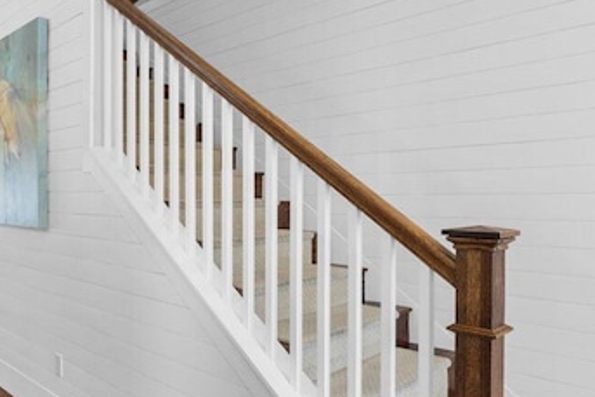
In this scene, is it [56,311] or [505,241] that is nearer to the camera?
[505,241]

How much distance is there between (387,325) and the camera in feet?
4.91

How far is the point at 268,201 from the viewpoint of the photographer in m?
1.76

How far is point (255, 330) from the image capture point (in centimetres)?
183

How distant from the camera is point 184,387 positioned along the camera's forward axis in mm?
2031

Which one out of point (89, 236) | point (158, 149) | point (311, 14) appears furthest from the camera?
point (311, 14)

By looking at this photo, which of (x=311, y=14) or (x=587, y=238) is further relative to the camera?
(x=311, y=14)

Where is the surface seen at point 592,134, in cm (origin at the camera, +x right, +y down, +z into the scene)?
(109, -24, 224)

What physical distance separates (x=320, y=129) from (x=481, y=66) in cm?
89

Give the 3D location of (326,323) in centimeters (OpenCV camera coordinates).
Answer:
(8, 37, 164)

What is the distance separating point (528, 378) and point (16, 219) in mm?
2730

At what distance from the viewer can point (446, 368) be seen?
238 cm

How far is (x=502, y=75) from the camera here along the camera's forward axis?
2.44m

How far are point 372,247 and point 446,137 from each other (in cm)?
66

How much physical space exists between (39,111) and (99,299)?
3.80ft

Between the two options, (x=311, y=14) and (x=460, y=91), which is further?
(x=311, y=14)

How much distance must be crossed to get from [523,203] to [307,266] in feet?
3.40

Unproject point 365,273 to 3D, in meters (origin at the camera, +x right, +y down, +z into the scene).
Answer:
(0.33, 0.39, 2.90)

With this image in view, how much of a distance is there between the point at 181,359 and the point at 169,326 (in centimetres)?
14

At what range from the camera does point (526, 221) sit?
238 cm

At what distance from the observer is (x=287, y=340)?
2.14 meters

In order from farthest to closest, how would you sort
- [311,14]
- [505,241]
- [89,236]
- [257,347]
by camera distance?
[311,14], [89,236], [257,347], [505,241]

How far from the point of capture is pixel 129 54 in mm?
2356
